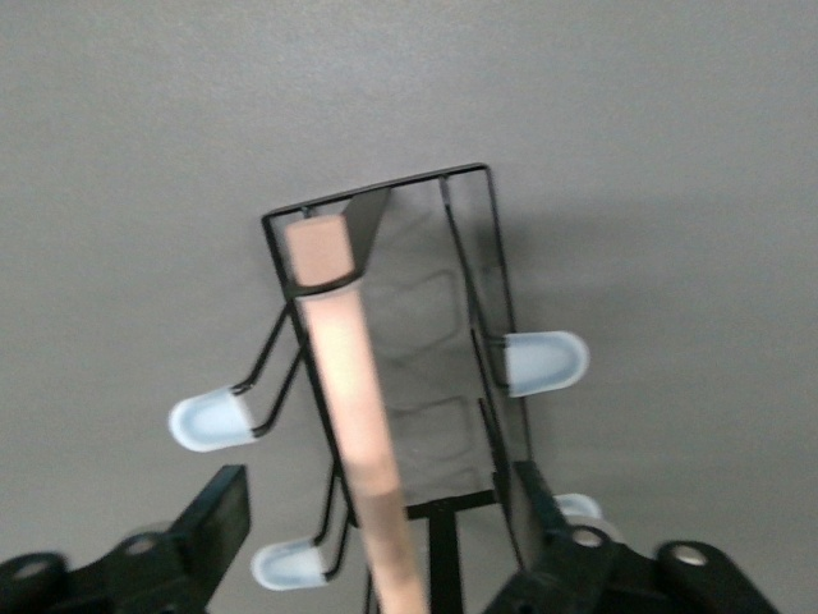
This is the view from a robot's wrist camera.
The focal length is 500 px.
Using the camera on the wrist, should the hand be nudged up or down to point right at the rod at (347,384)?
Options: up | down

up

Sideways distance, fingertips to the rod at (347,384)?

Left 6 mm

